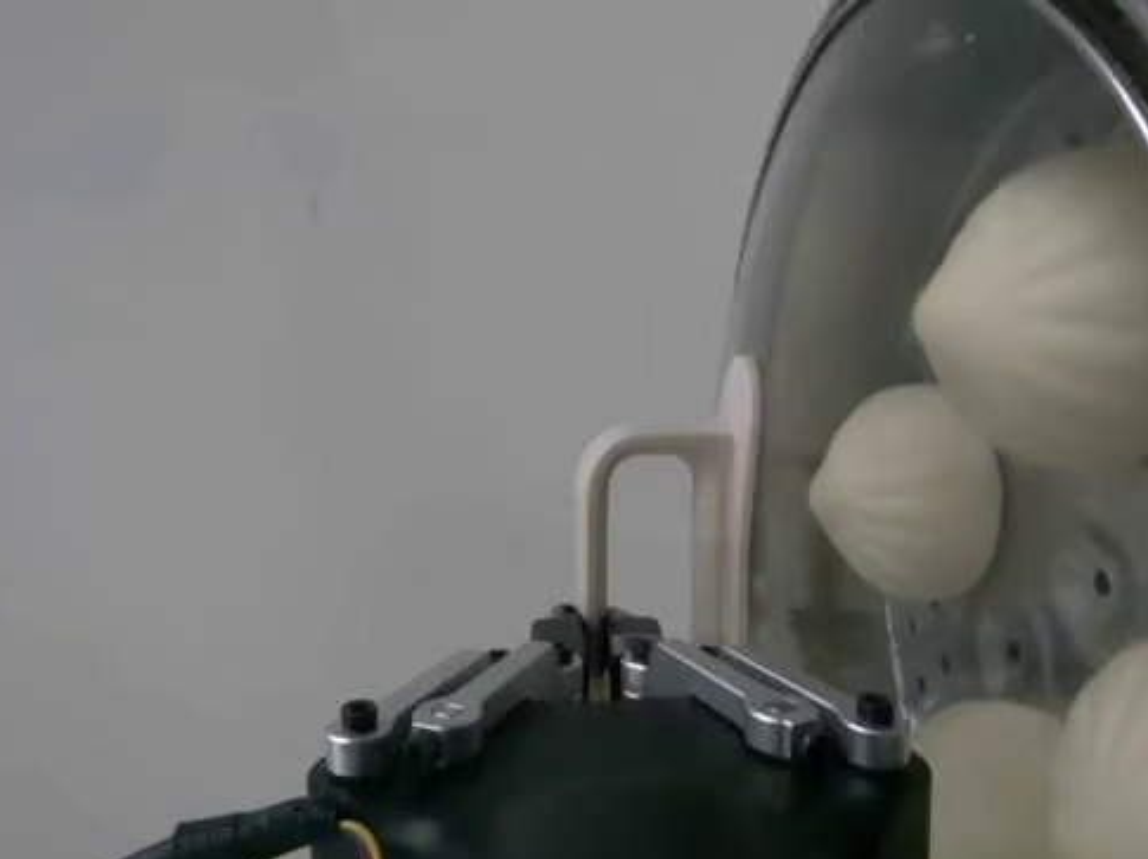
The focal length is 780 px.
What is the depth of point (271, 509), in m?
0.51
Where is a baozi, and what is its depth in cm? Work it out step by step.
Pixel: (905, 498)
Edges: (844, 423), (981, 573)
Size in pixels = sqrt((981 - 844)^2 + (573 - 423)^2) = 203 px
True size ≈ 6.7 cm
Depth = focal length * true size / size in pixels = 780 * 6.7 / 203 = 25.7 cm
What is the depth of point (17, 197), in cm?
46.9
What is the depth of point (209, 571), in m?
0.52
